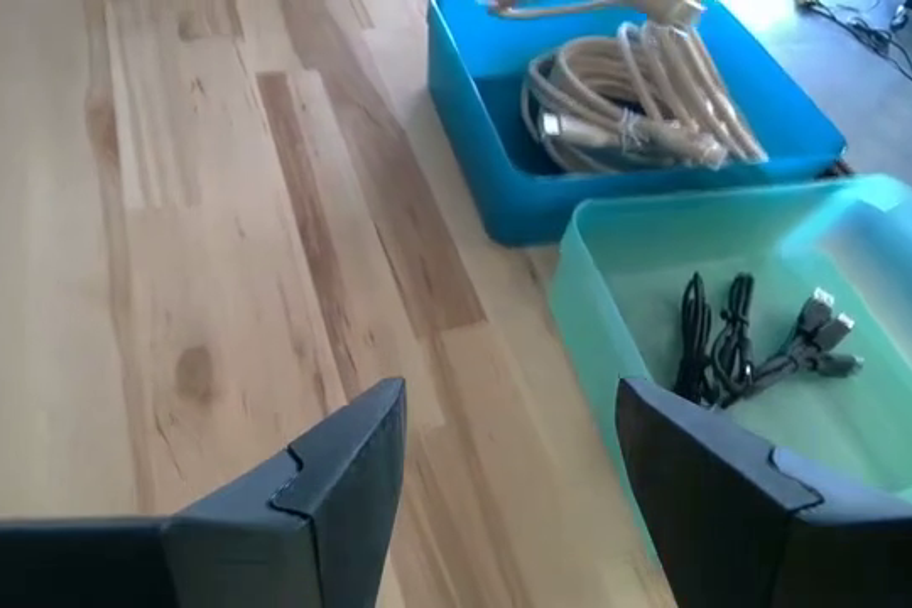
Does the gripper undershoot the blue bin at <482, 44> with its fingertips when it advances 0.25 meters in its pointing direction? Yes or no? yes
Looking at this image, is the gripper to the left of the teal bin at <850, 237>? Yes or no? yes
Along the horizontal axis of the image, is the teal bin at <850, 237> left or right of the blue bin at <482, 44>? right
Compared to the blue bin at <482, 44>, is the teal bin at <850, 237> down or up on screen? down
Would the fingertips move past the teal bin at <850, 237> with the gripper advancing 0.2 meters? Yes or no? no
